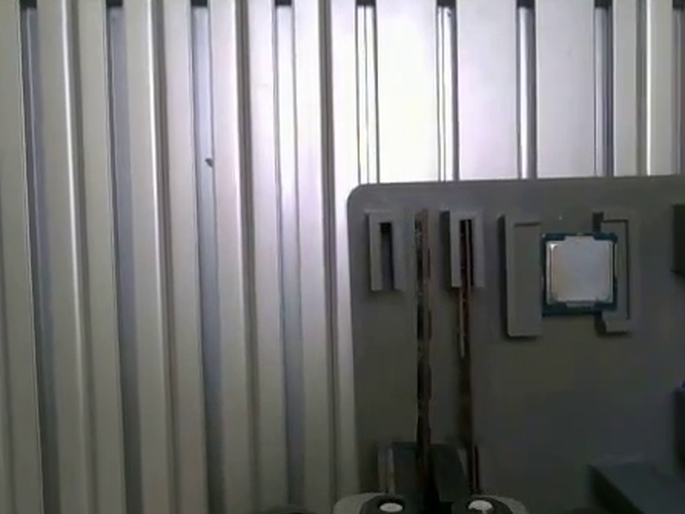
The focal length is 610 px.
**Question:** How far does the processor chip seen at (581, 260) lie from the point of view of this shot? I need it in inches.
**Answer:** It's 11.1 inches away.

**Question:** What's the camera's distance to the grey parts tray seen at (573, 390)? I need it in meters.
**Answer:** Around 0.297 meters.

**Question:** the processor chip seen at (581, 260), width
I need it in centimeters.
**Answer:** That'd be about 3.4 centimeters.

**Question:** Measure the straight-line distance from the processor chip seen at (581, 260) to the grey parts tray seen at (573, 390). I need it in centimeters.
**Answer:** Roughly 6.5 centimeters.

